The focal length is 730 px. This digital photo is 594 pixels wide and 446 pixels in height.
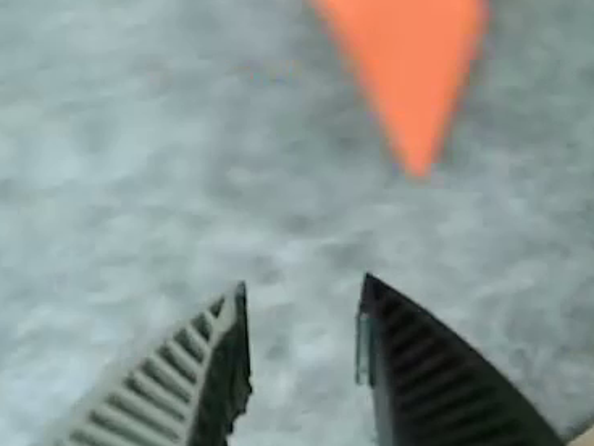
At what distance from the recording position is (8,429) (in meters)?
0.181

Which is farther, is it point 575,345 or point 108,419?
point 575,345

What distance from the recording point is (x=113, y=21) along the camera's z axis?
0.453 ft

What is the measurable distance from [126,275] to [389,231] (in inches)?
2.31

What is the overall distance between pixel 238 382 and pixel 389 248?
5.7 cm

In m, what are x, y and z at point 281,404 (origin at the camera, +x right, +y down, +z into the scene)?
(-0.004, 0.044, 0.178)

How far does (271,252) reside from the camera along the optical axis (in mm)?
160

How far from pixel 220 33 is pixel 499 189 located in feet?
0.217

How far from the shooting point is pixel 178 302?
6.51 inches

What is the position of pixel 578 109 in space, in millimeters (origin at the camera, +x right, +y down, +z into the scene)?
(57, -23, 146)

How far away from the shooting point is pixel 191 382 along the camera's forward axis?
101mm

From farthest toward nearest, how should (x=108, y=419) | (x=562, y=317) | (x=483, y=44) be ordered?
(x=562, y=317), (x=483, y=44), (x=108, y=419)

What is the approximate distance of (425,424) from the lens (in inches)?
3.67

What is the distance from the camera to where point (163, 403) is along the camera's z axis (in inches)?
3.80

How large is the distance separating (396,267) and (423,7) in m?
0.058

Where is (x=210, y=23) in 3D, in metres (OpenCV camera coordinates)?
(-0.016, -0.038, 0.138)

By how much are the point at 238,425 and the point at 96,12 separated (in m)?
0.102

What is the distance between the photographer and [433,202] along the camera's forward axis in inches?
6.10

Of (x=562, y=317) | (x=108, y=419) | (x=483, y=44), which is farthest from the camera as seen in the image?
(x=562, y=317)

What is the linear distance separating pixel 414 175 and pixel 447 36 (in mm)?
30

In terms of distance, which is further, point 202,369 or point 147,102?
point 147,102

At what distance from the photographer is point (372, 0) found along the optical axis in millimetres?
132

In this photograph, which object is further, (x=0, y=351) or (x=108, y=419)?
(x=0, y=351)
